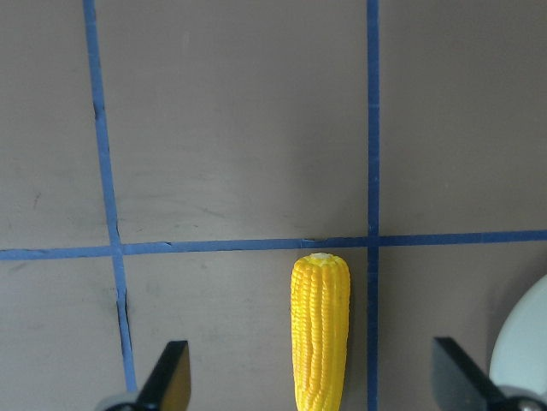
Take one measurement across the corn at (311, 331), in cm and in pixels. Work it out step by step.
Real span ≈ 4.8 cm
Opposite edges: (291, 331), (347, 331)
Span in pixels = 347 − 291 = 56 px
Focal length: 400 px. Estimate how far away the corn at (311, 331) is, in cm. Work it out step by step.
Depth = focal length × real span ÷ span in pixels = 400 × 4.8 ÷ 56 = 34.3 cm
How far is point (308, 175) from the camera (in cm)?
35.4
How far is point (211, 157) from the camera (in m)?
0.354
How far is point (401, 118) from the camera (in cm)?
34.2
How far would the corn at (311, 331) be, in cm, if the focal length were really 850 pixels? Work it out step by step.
Depth = focal length × real span ÷ span in pixels = 850 × 4.8 ÷ 56 = 72.9 cm
